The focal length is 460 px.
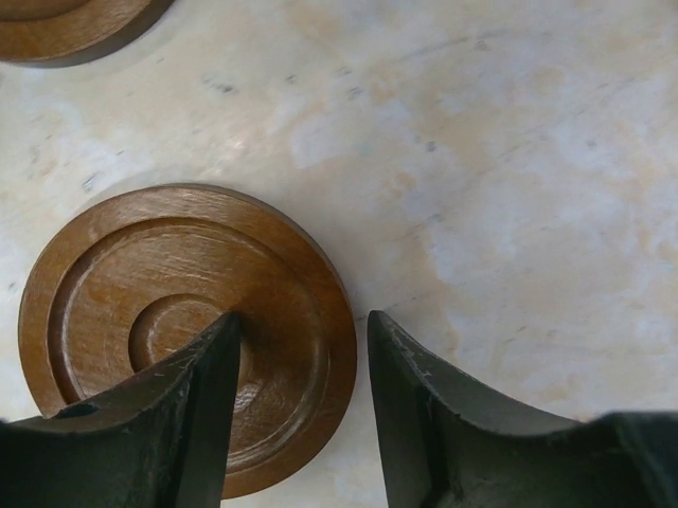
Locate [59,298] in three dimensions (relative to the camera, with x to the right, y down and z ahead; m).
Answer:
(-0.090, 0.015, 0.143)

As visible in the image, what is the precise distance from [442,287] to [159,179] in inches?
3.84

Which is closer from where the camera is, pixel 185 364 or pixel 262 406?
pixel 185 364

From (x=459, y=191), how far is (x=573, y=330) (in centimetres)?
6.3

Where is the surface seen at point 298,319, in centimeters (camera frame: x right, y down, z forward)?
(-1.3, 2.1, 14.7)

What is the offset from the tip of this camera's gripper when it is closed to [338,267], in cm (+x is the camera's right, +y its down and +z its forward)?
(1.1, -1.7, 0.2)

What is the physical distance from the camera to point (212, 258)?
142mm

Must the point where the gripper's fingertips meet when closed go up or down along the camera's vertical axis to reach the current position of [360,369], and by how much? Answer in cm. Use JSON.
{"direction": "down", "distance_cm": 1.9}

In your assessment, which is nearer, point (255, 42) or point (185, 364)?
point (185, 364)

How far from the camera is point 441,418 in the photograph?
70mm

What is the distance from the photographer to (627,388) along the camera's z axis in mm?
164

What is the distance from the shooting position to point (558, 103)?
141 millimetres

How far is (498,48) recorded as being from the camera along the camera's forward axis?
0.448ft

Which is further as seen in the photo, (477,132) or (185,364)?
(477,132)

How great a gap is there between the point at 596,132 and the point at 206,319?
136 millimetres

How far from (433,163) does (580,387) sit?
95 millimetres

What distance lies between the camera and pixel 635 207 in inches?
5.86

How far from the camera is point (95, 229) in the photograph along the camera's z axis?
0.451ft

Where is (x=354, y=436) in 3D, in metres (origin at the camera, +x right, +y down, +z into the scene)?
(0.005, 0.066, 0.165)

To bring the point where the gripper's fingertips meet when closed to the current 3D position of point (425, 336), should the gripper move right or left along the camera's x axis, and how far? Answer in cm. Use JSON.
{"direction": "right", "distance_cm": 4.0}

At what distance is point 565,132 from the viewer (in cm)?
14.3

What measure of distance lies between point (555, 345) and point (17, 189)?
0.609 feet

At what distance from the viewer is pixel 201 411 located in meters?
0.086

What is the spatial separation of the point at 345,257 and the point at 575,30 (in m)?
0.095

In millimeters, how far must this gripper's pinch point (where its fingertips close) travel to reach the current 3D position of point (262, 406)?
33
